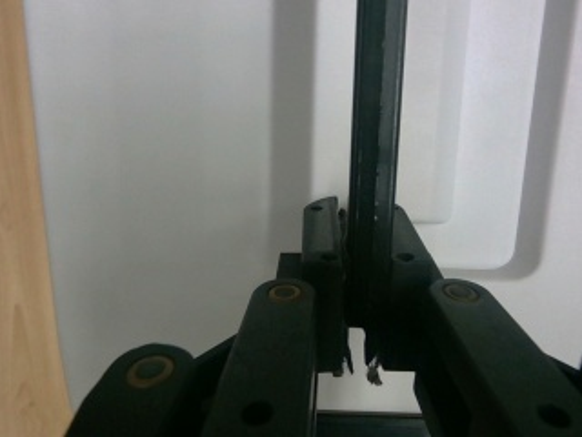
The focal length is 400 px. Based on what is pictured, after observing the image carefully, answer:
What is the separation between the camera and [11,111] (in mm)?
295

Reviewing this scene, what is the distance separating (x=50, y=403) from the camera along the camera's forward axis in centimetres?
34.7

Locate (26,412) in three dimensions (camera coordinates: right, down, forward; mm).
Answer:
(-228, 167, 349)

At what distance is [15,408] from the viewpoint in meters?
0.349

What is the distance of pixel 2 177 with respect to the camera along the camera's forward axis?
12.01 inches

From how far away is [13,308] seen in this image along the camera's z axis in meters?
0.330

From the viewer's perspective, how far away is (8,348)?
0.339m

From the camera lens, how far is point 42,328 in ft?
1.089

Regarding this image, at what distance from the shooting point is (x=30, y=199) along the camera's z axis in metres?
0.306

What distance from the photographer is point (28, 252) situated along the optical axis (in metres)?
0.316
